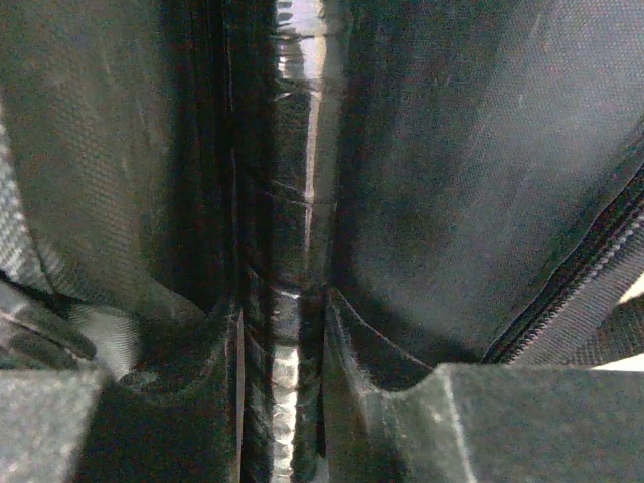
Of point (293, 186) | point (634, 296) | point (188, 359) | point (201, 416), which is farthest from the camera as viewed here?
point (634, 296)

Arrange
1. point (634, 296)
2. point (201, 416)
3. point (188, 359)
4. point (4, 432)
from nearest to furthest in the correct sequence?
point (4, 432)
point (201, 416)
point (188, 359)
point (634, 296)

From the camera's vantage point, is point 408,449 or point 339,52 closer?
point 408,449

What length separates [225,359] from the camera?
8.7 centimetres

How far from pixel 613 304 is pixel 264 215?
0.114 m

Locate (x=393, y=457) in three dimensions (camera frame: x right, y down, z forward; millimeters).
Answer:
(9, 27, 55)

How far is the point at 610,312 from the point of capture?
146 mm

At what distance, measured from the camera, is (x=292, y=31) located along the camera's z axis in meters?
0.089

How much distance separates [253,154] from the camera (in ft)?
0.344

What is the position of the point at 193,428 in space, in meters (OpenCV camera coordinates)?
(-0.017, 0.025, 0.057)

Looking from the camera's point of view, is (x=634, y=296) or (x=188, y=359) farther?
(x=634, y=296)

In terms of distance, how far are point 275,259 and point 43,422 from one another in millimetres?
83

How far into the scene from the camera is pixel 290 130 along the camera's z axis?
0.325 feet

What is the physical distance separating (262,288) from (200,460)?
58 millimetres

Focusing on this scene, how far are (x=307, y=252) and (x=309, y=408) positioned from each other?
0.172 feet

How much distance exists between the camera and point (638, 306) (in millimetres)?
146

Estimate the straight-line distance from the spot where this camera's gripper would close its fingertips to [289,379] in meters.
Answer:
0.032

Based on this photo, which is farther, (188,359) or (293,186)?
(293,186)

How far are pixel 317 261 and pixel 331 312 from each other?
0.014 meters

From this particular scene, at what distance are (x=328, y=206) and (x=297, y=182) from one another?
1.2cm

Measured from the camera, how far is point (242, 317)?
12.1 centimetres

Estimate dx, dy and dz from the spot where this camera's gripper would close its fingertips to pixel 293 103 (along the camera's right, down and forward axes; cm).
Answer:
(0.6, -4.8, -5.2)

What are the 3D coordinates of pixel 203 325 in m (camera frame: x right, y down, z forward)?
(-0.029, 0.020, 0.104)

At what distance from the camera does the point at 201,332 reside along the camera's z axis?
0.100 m

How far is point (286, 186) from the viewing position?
4.15 inches

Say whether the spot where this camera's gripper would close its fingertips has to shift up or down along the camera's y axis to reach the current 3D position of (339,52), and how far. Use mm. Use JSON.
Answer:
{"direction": "up", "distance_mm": 58}
